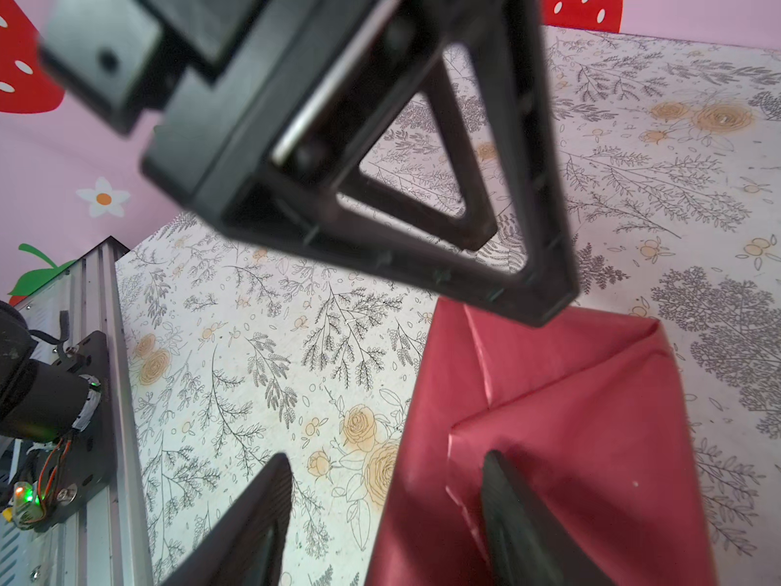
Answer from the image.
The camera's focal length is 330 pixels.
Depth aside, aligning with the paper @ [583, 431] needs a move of 5.8 centimeters to the right and 1.0 centimeters up.
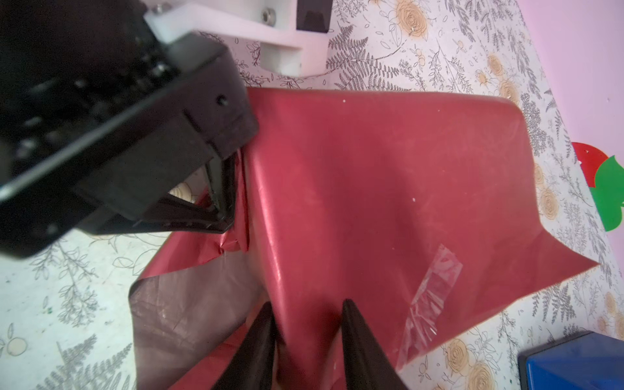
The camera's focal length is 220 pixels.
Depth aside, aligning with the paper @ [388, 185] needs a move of 4.3 centimeters to the right and 3.9 centimeters up.
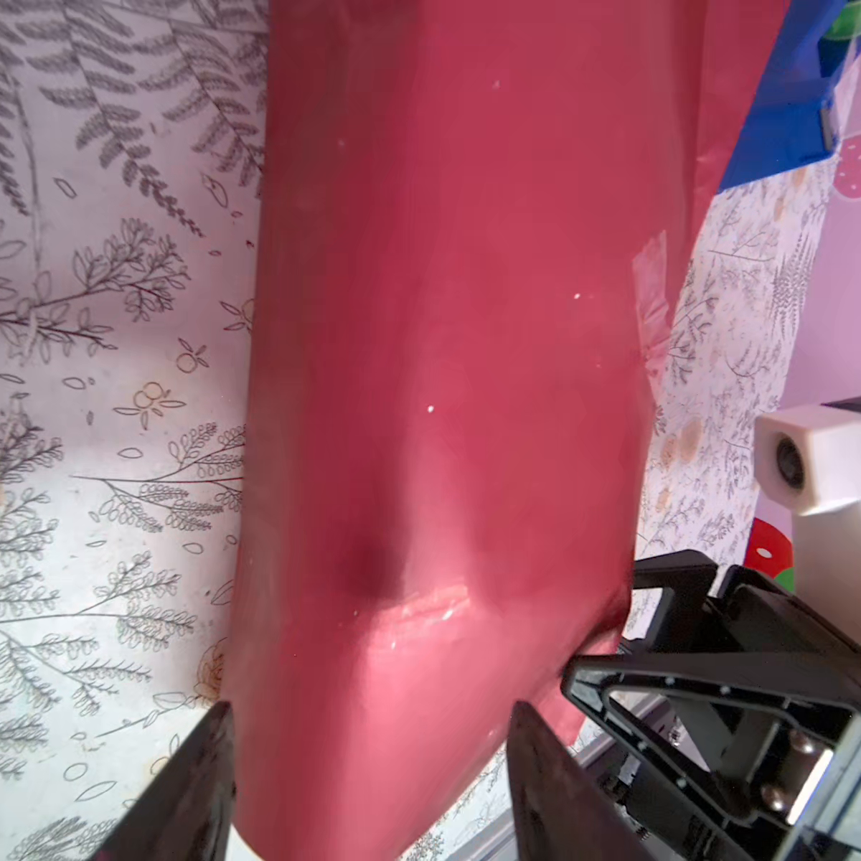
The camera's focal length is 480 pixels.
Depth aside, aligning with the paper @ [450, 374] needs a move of 1.9 centimeters to the right and 5.2 centimeters up.
